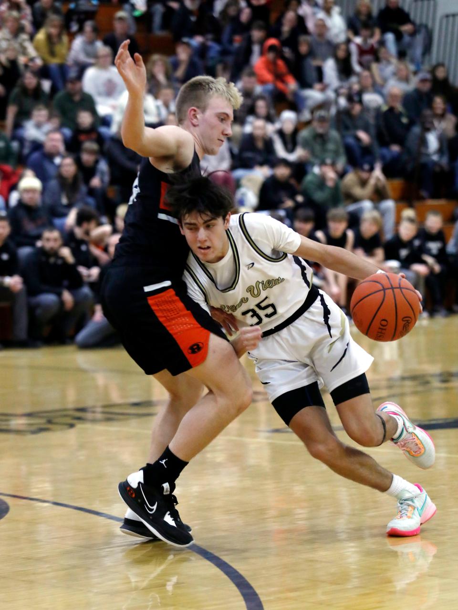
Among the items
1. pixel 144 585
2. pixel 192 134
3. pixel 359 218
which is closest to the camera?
pixel 144 585

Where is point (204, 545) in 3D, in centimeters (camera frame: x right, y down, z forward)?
(-10, 99, 423)

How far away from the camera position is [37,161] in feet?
44.8

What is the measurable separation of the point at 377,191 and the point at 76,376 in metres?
8.51

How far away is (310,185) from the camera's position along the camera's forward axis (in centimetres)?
1586

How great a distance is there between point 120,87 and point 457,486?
1174 centimetres

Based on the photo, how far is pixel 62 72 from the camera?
15.6 meters

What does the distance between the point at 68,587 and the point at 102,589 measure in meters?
0.13

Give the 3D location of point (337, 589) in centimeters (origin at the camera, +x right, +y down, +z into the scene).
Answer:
(37, 98, 353)

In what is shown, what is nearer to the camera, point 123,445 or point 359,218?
point 123,445

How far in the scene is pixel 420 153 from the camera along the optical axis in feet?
61.9

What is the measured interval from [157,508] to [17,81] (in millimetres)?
11594

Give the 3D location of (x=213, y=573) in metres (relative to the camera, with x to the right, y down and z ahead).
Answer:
(-0.06, 1.00, 3.83)

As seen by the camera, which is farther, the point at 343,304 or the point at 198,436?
the point at 343,304

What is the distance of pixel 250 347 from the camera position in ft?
13.6

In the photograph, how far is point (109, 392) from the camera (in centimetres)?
878

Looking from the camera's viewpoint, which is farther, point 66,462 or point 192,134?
point 66,462

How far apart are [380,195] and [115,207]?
4.94m

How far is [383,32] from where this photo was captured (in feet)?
69.9

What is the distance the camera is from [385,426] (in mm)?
4477

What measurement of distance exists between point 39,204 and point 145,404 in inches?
218

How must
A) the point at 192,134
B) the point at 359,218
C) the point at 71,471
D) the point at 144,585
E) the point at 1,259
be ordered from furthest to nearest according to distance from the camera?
the point at 359,218 > the point at 1,259 > the point at 71,471 > the point at 192,134 > the point at 144,585

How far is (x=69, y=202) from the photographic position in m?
13.6
